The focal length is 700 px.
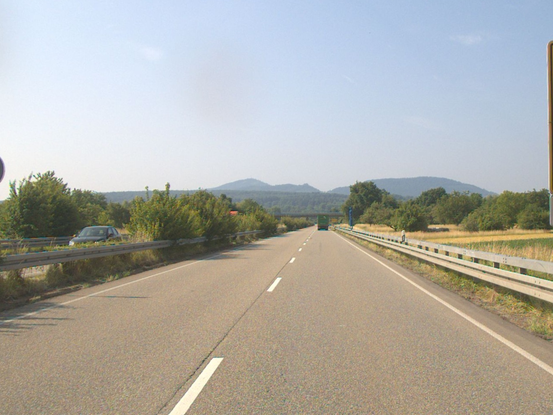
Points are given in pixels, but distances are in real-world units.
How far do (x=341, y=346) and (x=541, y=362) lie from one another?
249 cm

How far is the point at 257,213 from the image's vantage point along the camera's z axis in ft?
261

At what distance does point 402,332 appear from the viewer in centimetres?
1007

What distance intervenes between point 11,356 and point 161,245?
860 inches

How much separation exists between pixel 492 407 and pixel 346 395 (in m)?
1.30

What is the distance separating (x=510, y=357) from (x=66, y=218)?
49932 mm

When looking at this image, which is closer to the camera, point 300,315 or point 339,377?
point 339,377

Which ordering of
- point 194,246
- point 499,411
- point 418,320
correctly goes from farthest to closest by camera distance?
1. point 194,246
2. point 418,320
3. point 499,411

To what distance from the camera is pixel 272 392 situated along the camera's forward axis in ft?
21.3

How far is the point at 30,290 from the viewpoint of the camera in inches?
653

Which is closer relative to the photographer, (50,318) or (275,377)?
(275,377)

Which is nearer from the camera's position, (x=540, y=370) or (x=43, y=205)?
(x=540, y=370)

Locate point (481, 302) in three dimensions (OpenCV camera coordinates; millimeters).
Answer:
(4487, 1974, 14983)

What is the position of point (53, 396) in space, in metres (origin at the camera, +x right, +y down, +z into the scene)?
(-1.98, 1.60, 6.41)

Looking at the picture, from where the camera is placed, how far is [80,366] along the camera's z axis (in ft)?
25.2

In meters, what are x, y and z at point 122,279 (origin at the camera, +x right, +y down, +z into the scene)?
(-4.34, 1.96, 20.33)

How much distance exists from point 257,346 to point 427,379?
8.43 feet

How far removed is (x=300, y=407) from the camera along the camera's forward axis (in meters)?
6.01

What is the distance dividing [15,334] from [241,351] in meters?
3.43

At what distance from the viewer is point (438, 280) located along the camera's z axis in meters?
19.6

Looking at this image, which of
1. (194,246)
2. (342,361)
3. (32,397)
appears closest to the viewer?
(32,397)

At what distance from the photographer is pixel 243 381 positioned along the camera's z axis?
7.00 m

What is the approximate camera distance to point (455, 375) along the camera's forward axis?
7.21m
